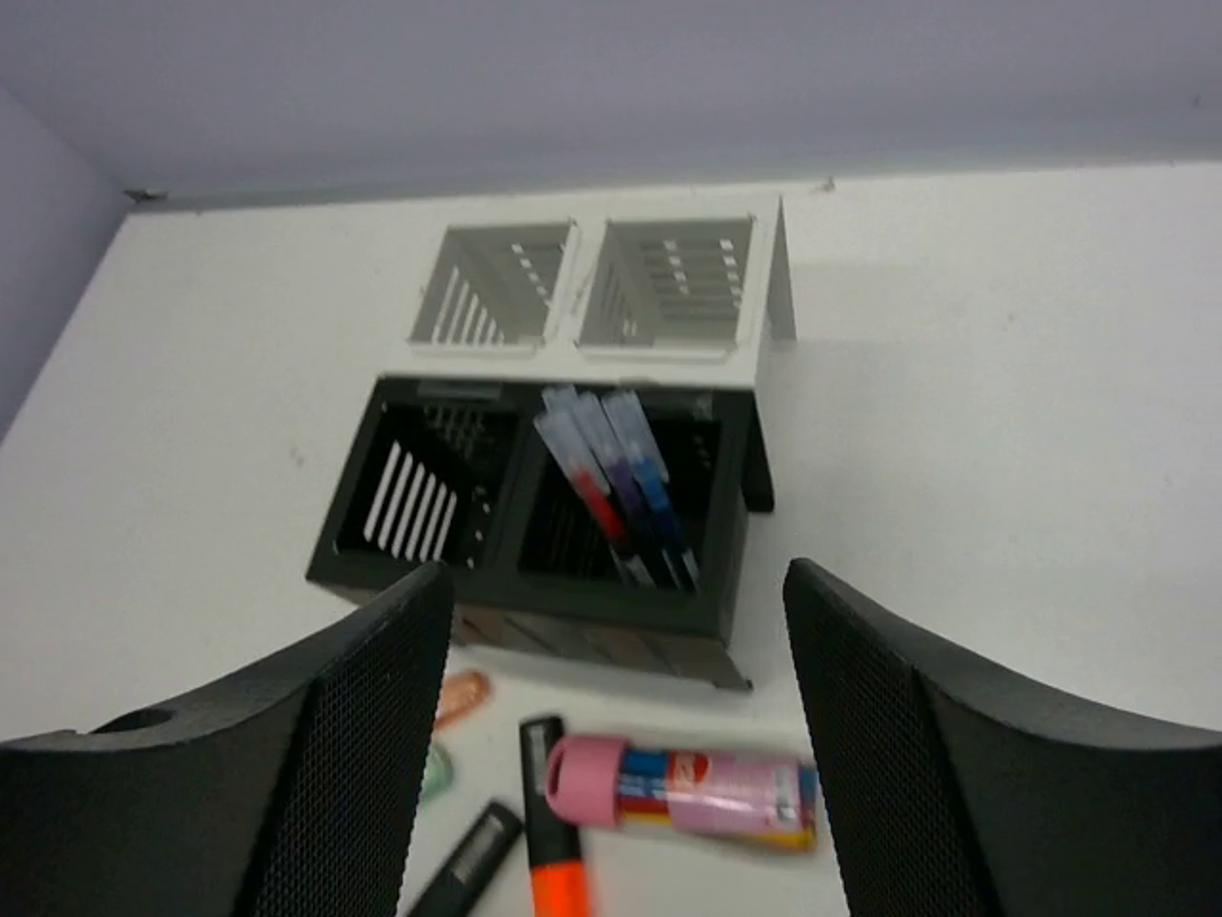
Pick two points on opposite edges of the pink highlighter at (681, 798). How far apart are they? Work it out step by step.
True size ≈ 3.5 cm
Edges: (678, 830), (687, 750)
Size in pixels = √((687 − 678)² + (830 − 750)²) = 81 px
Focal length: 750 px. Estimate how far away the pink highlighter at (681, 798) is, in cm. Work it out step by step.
Distance = focal length × true size / size in pixels = 750 × 3.5 / 81 = 32.4 cm
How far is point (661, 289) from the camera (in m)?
0.414
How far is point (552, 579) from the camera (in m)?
0.303
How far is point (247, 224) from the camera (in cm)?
66.5
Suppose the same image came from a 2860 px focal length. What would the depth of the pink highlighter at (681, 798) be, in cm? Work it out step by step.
Distance = focal length × true size / size in pixels = 2860 × 3.5 / 81 = 123.6 cm
